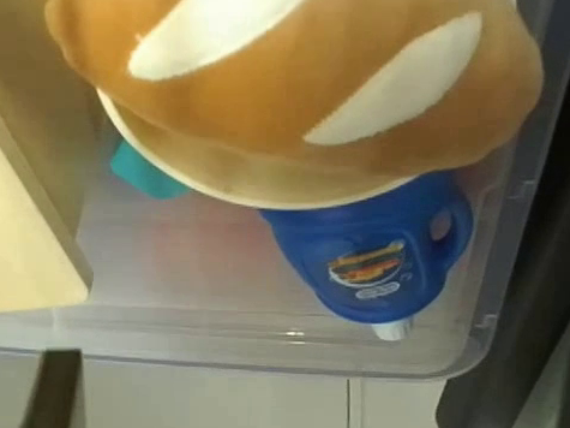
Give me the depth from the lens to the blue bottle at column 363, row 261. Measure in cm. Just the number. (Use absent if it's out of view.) 36.0
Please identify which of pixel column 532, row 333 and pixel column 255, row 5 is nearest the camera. pixel column 255, row 5
